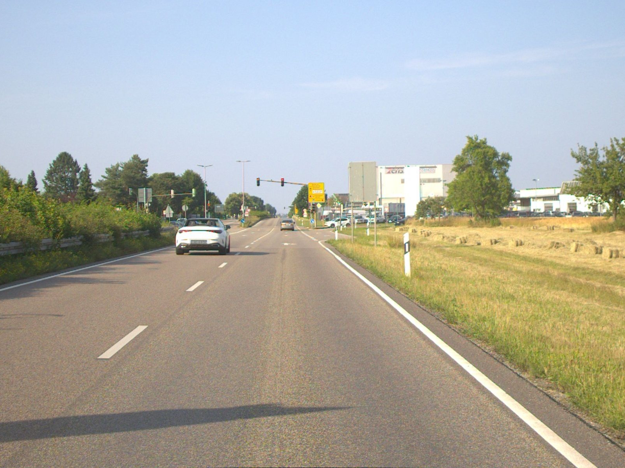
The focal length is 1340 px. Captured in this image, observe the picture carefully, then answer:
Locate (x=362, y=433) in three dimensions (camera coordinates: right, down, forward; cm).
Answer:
(35, 138, 934)

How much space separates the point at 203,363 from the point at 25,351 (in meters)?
2.29

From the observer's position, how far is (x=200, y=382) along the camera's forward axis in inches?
468

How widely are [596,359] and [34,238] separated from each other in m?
22.3

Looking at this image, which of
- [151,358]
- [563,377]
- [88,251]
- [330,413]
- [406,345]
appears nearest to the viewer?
[330,413]

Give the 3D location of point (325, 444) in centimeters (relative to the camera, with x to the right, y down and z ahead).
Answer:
(8, 138, 884)

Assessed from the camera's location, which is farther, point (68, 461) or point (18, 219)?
point (18, 219)

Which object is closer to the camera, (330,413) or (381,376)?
(330,413)

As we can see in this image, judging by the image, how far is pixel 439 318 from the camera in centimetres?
1922

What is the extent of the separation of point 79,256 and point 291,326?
1995cm

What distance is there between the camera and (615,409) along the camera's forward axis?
33.3 feet

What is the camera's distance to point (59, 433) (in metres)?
9.13

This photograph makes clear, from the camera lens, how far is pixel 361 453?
27.6 ft

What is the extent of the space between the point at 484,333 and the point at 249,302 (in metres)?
6.33

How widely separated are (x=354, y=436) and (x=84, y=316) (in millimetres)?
10672

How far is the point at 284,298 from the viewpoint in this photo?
2357 centimetres

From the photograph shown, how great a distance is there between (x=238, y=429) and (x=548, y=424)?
2222 millimetres

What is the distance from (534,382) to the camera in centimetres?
1227

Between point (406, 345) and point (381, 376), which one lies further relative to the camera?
point (406, 345)

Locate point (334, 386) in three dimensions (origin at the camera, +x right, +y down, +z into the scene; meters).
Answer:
(0.19, 1.33, 11.70)

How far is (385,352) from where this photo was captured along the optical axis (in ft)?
47.9

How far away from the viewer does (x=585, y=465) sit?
812 centimetres

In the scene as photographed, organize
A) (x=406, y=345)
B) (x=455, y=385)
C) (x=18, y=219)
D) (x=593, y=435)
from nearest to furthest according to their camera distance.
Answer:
(x=593, y=435)
(x=455, y=385)
(x=406, y=345)
(x=18, y=219)
